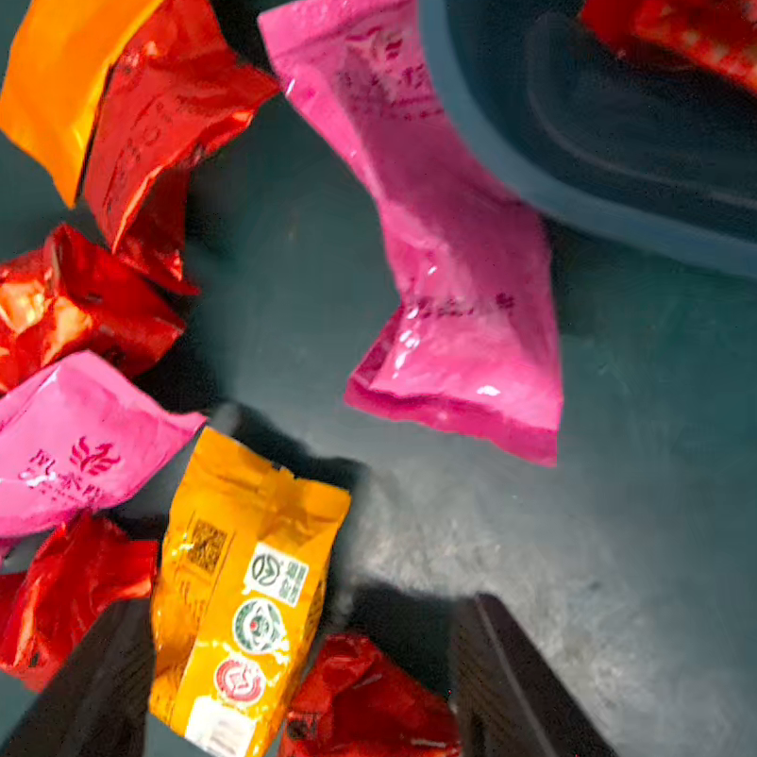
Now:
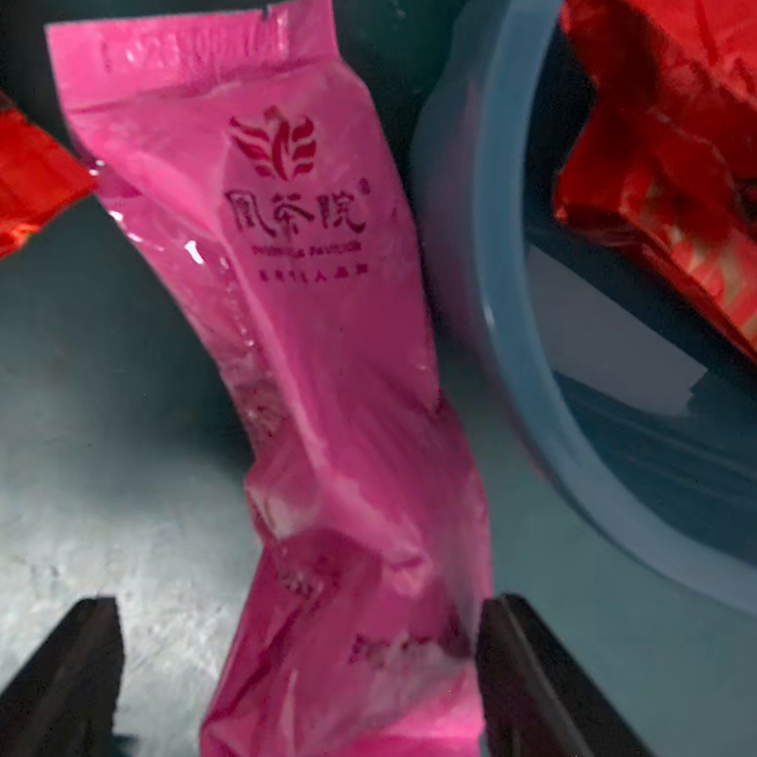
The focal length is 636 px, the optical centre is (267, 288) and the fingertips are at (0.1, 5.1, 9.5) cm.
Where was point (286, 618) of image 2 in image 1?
[393, 319]
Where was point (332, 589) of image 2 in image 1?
[413, 283]
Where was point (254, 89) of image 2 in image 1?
[372, 19]
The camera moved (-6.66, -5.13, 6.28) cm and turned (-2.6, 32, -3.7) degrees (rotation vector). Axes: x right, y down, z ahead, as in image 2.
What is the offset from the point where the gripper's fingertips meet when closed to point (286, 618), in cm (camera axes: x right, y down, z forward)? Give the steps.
In image 1: (393, 319)
Lens distortion: small
With the camera's turn undone = (393, 319) rotated by (2.6, -32, 3.7) degrees = (24, 286)
Parallax in y = 286 − 618 = -332 px
Pixels from centre = 286 − 288 = -2 px
Depth = (focal length × move down − pixels from centre × move ahead) ÷ parallax = (636 × (-5.13) − (-2) × 6.28) ÷ (-332) = (-3262.68 − (-12.56)) ÷ (-332) = -3250.12 ÷ (-332) = 9.8 cm
Right of the camera ≈ 0.3 cm
Down from the camera ≈ 4.7 cm
From the fingertips = (right, down, depth) − fingertips = (0.3, 4.7, 9.8) − (0.1, 5.1, 9.5) = (0.2, -0.4, 0.3) cm
Between the fingers? yes
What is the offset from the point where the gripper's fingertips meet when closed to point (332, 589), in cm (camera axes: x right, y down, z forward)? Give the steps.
In image 1: (413, 283)
Lens distortion: small
With the camera's turn undone = (413, 283) rotated by (2.6, -32, 3.7) degrees = (48, 250)
Parallax in y = 250 − 589 = -339 px
Pixels from centre = 250 − 288 = -38 px
Depth = (focal length × move down − pixels from centre × move ahead) ÷ parallax = (636 × (-5.13) − (-38) × 6.28) ÷ (-339) = (-3262.68 − (-238.64)) ÷ (-339) = -3024.04 ÷ (-339) = 8.9 cm
Right of the camera ≈ 0.9 cm
Down from the camera ≈ 3.9 cm
From the fingertips = (right, down, depth) − fingertips = (0.9, 3.9, 8.9) − (0.1, 5.1, 9.5) = (0.8, -1.2, -0.6) cm
Between the fingers? maybe
